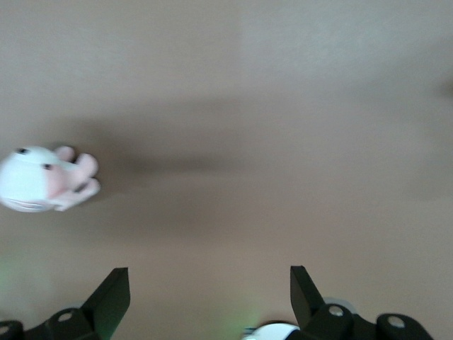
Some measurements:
Query: Specify the displacement of the fingertips to the toy at (39, 178), resolved along the gripper's left-right, up-down and forward-back axes.
Result: left: 30 cm; up: 1 cm; forward: 29 cm
